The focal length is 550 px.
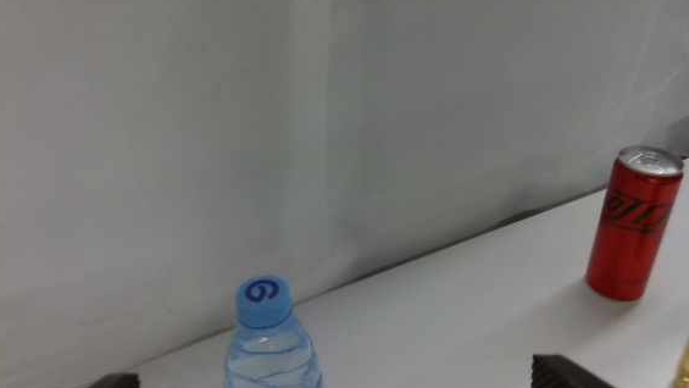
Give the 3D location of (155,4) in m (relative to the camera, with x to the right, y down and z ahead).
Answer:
(-0.115, -0.116, 0.344)

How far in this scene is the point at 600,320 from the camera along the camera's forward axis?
46.4cm

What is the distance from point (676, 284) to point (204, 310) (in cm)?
42.2

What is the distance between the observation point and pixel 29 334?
16.23 inches

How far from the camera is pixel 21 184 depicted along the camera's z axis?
1.177 feet

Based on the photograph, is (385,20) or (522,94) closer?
(385,20)

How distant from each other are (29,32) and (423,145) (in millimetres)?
330

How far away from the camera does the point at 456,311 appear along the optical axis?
1.583 feet

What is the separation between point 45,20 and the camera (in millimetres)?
319

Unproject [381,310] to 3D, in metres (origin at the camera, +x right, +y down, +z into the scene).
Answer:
(0.033, 0.104, 0.490)

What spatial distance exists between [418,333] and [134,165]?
0.26 meters

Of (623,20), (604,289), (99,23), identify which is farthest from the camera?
(623,20)

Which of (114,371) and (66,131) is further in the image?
(114,371)

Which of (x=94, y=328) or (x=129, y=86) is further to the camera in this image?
(x=94, y=328)

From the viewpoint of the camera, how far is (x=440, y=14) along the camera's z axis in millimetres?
451

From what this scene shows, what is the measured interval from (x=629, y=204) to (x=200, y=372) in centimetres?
38.9

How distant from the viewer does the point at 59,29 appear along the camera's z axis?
12.80 inches

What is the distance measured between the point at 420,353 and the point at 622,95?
422mm

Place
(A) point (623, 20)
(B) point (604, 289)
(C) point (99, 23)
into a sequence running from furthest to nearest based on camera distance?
(A) point (623, 20) > (B) point (604, 289) > (C) point (99, 23)

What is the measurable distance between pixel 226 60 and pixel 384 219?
9.42 inches

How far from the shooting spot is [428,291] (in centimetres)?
50.2

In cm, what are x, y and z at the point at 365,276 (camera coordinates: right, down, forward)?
(2.2, 8.5, 57.0)

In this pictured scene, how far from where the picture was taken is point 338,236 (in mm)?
530
